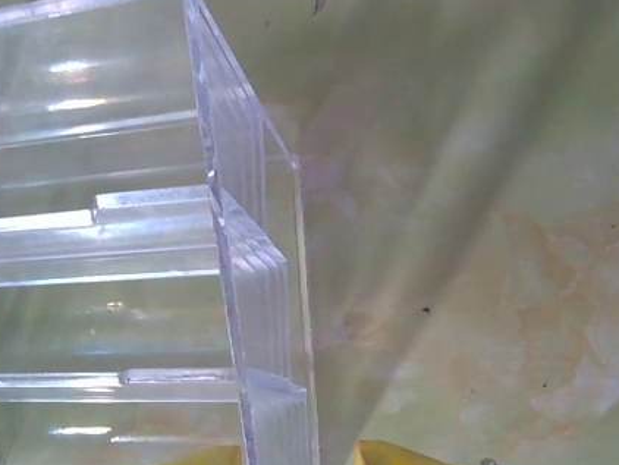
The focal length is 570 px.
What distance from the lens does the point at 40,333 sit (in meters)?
0.17

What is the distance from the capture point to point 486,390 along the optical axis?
0.473ft

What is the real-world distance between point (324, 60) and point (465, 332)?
0.08 m

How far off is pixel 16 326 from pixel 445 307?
12.5 centimetres

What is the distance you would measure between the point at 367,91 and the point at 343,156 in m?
0.02

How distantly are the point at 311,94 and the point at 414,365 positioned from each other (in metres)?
0.07

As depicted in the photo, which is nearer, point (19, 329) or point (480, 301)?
point (480, 301)

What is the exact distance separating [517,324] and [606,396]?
0.088 ft

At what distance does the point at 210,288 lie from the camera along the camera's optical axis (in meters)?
0.16

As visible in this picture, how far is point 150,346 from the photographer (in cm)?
16.0

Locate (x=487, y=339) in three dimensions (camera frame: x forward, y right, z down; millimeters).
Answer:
(144, 45, 27)

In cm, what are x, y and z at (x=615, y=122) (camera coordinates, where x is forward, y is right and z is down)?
(13.8, 7.2, -2.6)

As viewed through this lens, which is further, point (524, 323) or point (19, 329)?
point (19, 329)

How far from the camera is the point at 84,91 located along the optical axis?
6.12 inches

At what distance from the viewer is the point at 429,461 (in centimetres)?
8.2

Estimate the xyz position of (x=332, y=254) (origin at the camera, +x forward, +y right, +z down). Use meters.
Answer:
(0.150, 0.006, 0.006)

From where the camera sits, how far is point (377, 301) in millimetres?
149

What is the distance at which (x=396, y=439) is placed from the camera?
148 millimetres

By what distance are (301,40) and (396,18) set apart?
25 mm

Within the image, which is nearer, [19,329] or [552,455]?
[552,455]

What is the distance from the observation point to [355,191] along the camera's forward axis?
0.489 ft
